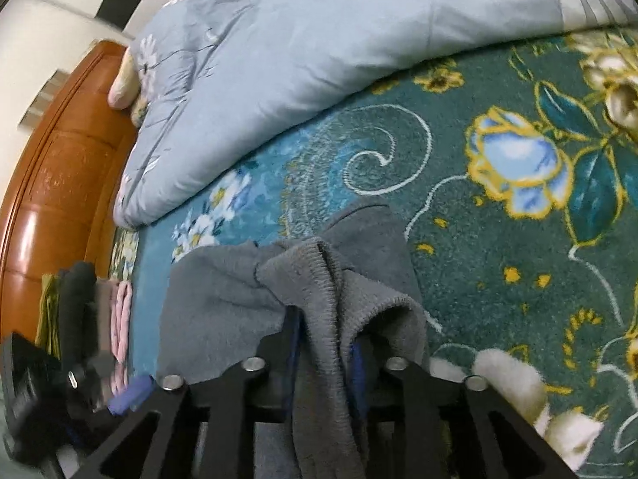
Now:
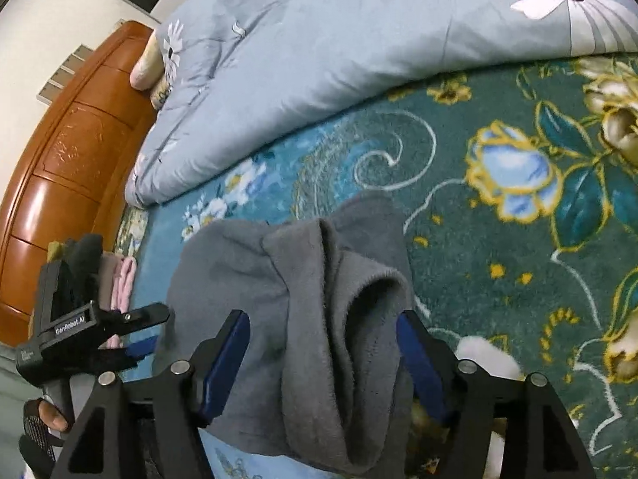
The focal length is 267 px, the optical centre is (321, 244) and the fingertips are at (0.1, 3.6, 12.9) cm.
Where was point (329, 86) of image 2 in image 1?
[309, 85]
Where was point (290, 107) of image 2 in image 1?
[269, 112]
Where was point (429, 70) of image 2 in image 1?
[415, 58]
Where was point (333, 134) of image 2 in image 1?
[318, 136]
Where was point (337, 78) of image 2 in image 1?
[316, 75]
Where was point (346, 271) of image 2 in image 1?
[350, 296]
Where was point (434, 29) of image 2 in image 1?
[415, 14]
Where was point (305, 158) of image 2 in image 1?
[290, 164]
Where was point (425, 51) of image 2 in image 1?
[409, 37]
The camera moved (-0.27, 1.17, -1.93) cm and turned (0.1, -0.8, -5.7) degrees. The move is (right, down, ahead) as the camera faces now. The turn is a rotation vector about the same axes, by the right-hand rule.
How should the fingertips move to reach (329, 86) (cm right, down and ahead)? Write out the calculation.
Same point in image 1: (309, 85)
Lens distortion: too large to triangulate
Depth ≈ 25.1 cm
Right of the camera ≈ 0.9 cm
Down from the camera ≈ -17.1 cm
Offset = (right, down, depth) - fingertips = (0.9, -17.1, 25.1) - (0.1, 3.6, 12.9) = (0.8, -20.7, 12.2) cm
Is that point where the fingertips would close? no
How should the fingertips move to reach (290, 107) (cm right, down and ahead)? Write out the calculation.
Same point in image 1: (269, 112)
Lens distortion: too large to triangulate
Depth ≈ 28.6 cm
Right of the camera ≈ -3.6 cm
Down from the camera ≈ -16.3 cm
Offset = (right, down, depth) - fingertips = (-3.6, -16.3, 28.6) - (0.1, 3.6, 12.9) = (-3.7, -19.9, 15.7) cm
Is that point where the fingertips would close? no
